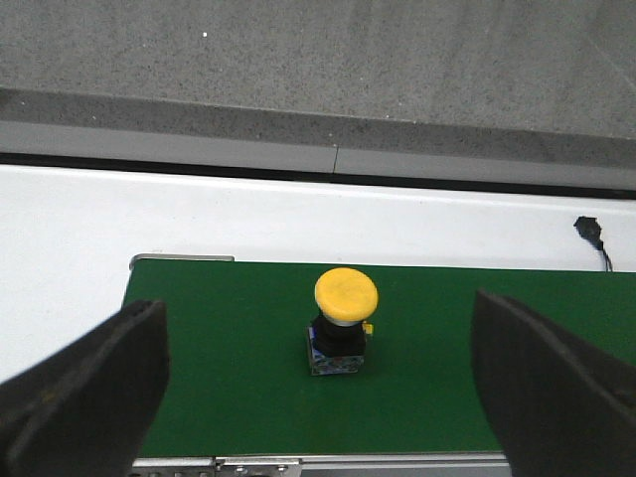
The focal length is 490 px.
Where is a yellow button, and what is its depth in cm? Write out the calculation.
Location: (345, 292)
Endpoints: (315, 295), (378, 295)
Size in pixels = 378 - 315 = 63 px
Actual size ≈ 3.4 cm
Distance from the camera = focal length × actual size / size in pixels = 490 × 3.4 / 63 = 26.4 cm
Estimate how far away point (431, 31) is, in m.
0.686
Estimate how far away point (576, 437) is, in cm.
7.6
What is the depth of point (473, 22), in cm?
72.1
